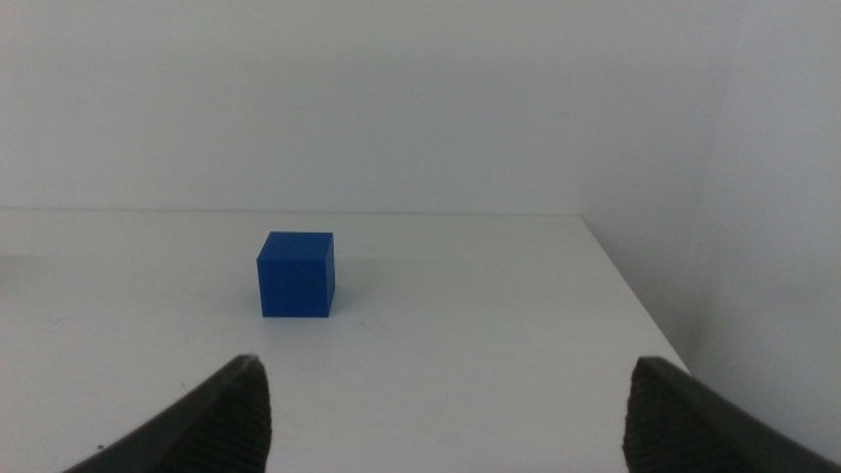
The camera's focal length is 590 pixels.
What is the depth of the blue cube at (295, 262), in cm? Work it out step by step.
Physical size ~ 6.7 cm
Opposite edges: (295, 233), (295, 317)
Apparent size = 317 - 233 = 84 px
Distance = focal length * physical size / apparent size = 590 * 6.7 / 84 = 47.1 cm
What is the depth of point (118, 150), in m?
0.632
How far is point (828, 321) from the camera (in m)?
0.473
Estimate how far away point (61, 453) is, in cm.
33.2
